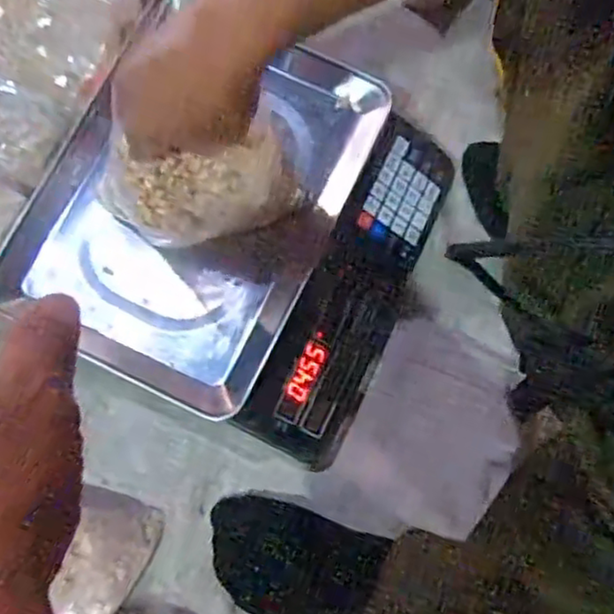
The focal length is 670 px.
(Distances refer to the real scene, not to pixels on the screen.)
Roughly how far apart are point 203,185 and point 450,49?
34.0 centimetres

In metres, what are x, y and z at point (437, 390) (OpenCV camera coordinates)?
(0.128, 0.081, 0.656)

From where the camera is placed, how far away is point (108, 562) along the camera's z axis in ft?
1.846

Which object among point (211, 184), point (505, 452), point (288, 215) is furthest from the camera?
point (505, 452)

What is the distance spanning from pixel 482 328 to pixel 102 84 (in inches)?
17.36

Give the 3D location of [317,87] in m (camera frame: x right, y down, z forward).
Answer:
(0.010, -0.199, 0.600)

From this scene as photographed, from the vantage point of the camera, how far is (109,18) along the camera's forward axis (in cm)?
63.1

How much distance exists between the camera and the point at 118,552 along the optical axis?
1.888 feet

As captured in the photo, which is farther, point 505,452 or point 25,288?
point 505,452

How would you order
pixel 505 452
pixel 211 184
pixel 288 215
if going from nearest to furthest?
pixel 211 184
pixel 288 215
pixel 505 452

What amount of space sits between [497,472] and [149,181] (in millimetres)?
418

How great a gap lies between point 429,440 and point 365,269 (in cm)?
17.6

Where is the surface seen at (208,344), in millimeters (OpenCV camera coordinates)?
(-83, 31, 564)

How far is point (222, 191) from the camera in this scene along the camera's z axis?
510 mm

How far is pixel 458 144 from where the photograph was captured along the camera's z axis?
728 millimetres

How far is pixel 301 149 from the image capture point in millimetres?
602

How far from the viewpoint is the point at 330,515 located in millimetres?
624

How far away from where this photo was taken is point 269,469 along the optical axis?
25.26 inches

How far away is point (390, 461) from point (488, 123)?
37.3 cm

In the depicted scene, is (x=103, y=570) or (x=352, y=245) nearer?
(x=103, y=570)

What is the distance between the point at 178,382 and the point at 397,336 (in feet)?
0.751

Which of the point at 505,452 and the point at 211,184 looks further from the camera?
the point at 505,452

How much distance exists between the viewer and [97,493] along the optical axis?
0.620 meters
